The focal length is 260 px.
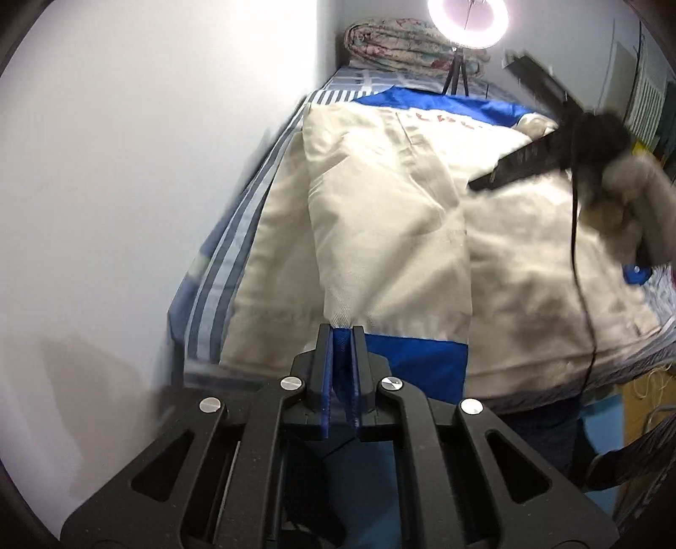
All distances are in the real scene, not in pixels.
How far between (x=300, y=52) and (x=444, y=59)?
35.66 inches

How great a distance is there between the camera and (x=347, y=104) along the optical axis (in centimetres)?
42.0

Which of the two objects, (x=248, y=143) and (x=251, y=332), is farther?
(x=248, y=143)

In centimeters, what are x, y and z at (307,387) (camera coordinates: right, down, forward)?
(-1.1, 4.0, 7.7)

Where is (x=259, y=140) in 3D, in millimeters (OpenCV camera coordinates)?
(-140, -215, 390)

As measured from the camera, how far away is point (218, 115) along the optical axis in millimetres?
253

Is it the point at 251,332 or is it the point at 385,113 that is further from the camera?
the point at 385,113

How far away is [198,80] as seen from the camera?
0.193 m

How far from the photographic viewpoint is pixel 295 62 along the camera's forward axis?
1.562ft

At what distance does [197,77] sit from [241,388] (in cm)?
31.4

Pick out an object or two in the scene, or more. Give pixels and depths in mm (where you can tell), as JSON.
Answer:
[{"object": "striped bedsheet", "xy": [237, 253], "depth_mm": 241}, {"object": "blue cuff", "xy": [418, 359]}, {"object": "rolled quilt", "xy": [392, 46]}, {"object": "ring light", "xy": [467, 16]}, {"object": "large beige jacket", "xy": [380, 220]}, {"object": "white wall", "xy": [126, 168]}]

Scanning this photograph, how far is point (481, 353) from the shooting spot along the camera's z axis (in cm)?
17.4

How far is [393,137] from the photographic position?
0.360 meters

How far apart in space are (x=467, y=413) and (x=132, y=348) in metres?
0.238

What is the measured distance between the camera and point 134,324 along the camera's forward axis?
163 mm

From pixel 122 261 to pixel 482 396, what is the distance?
301 mm

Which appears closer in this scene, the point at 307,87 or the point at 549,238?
the point at 549,238

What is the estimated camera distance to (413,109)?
0.524 m
